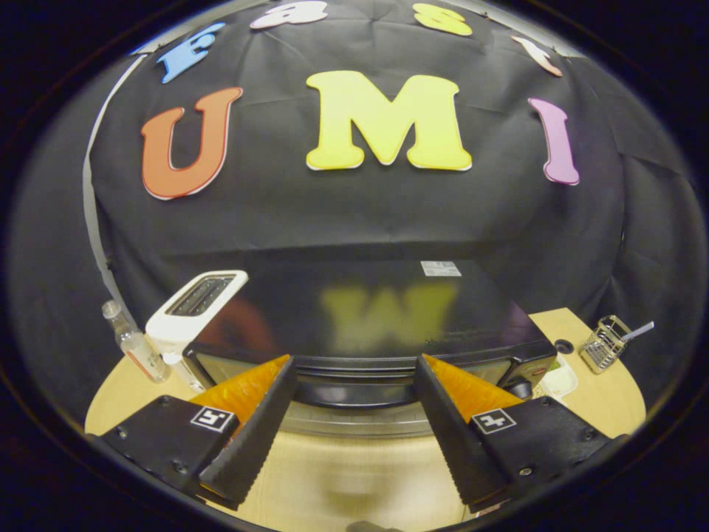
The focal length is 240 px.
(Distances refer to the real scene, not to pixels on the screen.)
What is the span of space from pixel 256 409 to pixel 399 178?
470mm

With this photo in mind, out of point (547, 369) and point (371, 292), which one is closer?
point (547, 369)

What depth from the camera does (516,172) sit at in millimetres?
412

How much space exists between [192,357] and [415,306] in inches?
8.20

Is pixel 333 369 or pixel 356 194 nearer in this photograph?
pixel 333 369

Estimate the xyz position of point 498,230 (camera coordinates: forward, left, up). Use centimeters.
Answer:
(46.1, -32.5, 9.4)

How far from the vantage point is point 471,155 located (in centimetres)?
41.5

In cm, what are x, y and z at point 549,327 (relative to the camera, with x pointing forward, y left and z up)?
(37.9, -43.6, -15.8)

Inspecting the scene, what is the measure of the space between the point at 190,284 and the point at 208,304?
0.356ft

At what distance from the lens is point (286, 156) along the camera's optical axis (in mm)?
417

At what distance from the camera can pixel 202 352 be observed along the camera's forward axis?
0.153 m

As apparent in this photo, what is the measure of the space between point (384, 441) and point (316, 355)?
205 mm

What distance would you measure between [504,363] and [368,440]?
214 millimetres

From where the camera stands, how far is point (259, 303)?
224 millimetres

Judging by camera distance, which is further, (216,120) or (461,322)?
(216,120)

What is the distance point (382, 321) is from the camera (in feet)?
0.634

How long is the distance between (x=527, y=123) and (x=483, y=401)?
67.9 cm

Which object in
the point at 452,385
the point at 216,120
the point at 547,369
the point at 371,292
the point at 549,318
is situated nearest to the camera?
the point at 452,385

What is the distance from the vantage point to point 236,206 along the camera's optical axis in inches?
17.26

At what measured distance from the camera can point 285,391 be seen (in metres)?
0.111

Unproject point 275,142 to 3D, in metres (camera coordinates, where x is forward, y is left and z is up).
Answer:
(0.404, 0.162, 0.288)

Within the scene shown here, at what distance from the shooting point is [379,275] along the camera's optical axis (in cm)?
27.4

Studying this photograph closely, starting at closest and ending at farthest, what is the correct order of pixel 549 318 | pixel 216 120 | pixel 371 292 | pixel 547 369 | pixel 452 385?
pixel 452 385 → pixel 547 369 → pixel 371 292 → pixel 216 120 → pixel 549 318
